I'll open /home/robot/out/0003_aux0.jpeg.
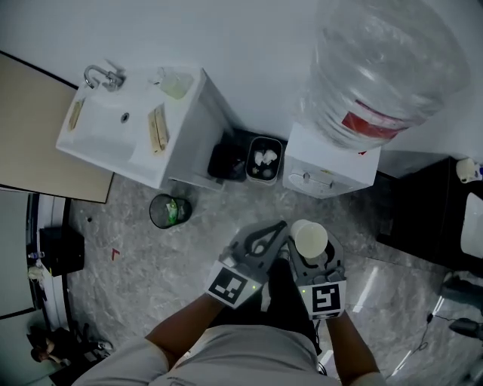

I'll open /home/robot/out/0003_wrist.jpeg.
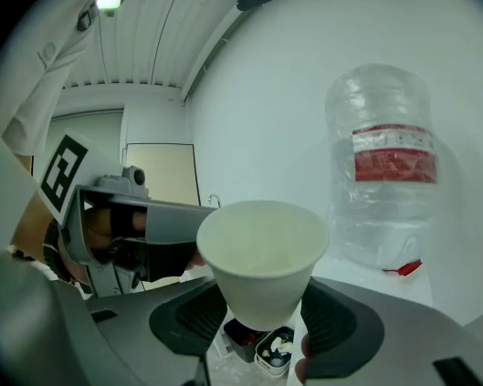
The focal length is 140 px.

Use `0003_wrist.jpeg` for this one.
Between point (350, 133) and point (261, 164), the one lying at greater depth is point (261, 164).
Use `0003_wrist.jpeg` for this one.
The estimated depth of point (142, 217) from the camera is 10.6 cm.
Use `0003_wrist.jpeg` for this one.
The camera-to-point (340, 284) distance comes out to 5.6 cm.
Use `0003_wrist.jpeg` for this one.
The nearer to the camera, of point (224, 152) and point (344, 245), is point (344, 245).
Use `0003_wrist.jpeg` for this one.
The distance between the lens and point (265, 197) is 78.8 cm.
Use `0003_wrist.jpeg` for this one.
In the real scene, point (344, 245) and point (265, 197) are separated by 56.6 cm, point to point.
